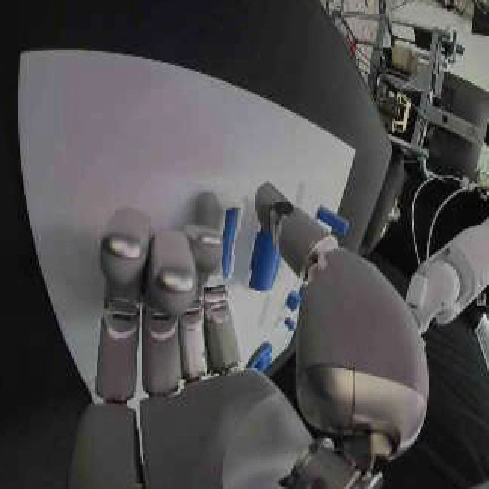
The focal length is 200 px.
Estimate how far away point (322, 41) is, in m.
0.14
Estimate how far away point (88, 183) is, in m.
0.08
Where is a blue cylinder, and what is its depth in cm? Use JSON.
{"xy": [266, 258], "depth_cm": 16.7}
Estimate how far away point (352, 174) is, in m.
0.33
